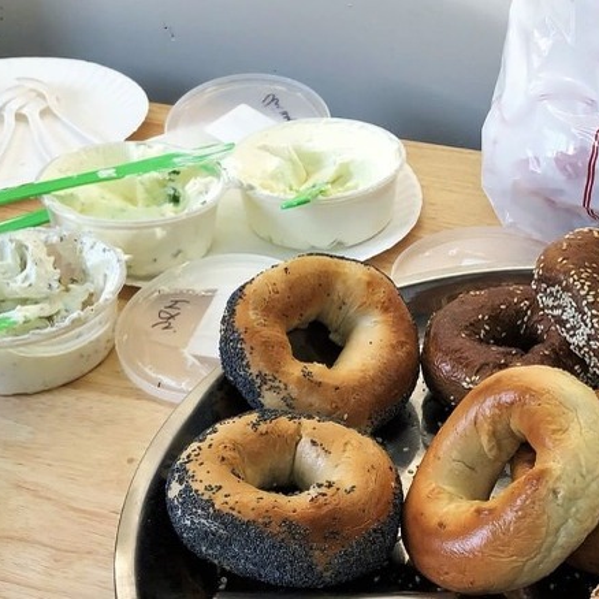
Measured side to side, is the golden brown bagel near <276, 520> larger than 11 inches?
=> No.
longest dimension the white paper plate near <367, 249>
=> 5.4 inches.
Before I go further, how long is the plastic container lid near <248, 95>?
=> 4.3 inches.
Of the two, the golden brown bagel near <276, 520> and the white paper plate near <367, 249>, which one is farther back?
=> The white paper plate.
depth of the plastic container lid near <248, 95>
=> 42.9 inches.
